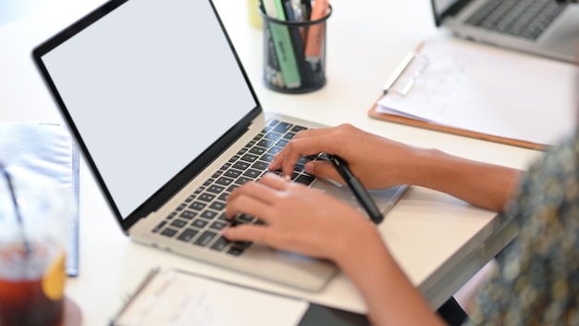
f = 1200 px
Straight-line distance, the laptop keyboard in background at 222,183 to the printed paper on desk at 490,92: 0.4m.
In this image, the depth of the lemon slice at 55,279 is roughly 1.1m.
The black mesh pen holder at 294,54 lies at roughly 1.5m from the camera.
Out of the laptop keyboard in background at 222,183 and the printed paper on desk at 490,92, the one further from the camera is the printed paper on desk.
From where the picture was taken, the black pen at 357,189 is about 1.3m away.
